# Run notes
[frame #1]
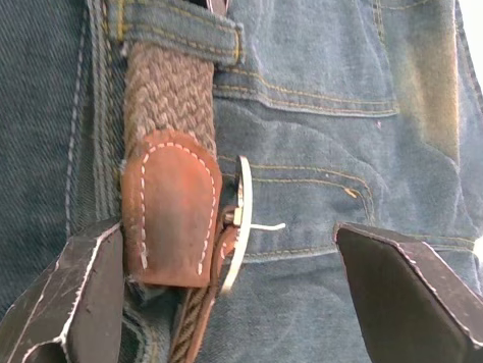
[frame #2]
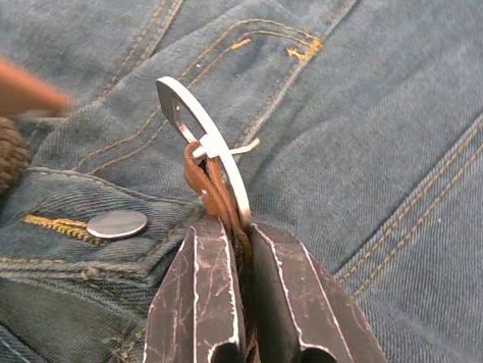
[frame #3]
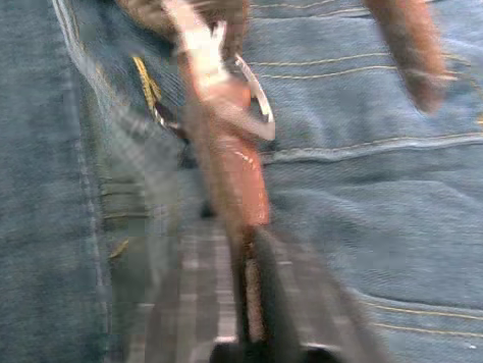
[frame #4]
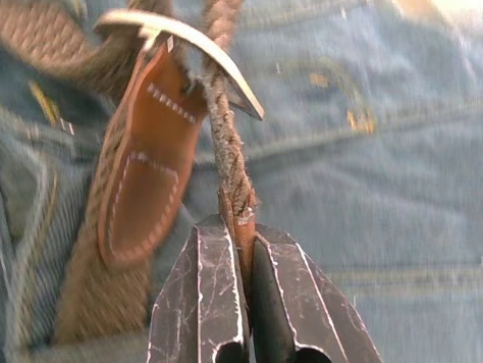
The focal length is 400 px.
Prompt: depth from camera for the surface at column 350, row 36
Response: About 24.2cm

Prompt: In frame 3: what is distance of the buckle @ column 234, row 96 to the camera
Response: About 10.6cm

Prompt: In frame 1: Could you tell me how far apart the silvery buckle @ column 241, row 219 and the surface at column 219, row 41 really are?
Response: About 5.4cm

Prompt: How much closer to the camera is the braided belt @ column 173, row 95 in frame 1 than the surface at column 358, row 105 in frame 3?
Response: 6.0cm

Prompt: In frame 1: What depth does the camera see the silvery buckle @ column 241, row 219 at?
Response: About 11.9cm

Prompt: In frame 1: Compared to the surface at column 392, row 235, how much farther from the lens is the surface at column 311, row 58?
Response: About 10.3cm

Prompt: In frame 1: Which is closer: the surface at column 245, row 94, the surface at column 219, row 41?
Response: The surface at column 219, row 41

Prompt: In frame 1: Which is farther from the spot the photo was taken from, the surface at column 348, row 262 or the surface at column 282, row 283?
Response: The surface at column 282, row 283

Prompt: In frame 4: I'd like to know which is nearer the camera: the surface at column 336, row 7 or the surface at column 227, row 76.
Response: The surface at column 227, row 76

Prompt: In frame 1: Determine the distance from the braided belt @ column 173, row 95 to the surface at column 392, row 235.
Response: About 6.4cm

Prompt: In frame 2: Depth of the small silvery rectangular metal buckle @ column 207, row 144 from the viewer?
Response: About 9.9cm

